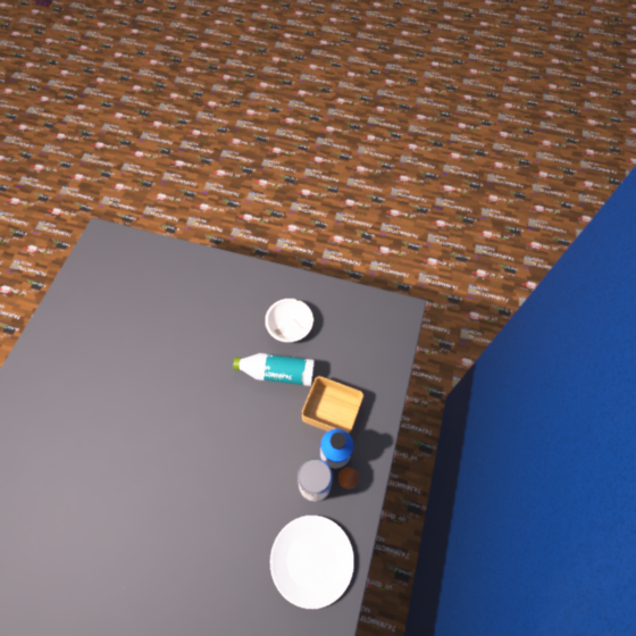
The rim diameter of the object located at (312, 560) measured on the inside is 6.1 in.
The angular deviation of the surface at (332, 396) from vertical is 90 degrees.
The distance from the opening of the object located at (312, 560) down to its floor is 0.6 in.
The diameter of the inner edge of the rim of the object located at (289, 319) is 4.0 in.
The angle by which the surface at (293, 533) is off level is 26 degrees.
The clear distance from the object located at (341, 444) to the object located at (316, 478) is 0.4 in.
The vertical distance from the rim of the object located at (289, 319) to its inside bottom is 1.4 in.
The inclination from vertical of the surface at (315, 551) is 90 degrees.
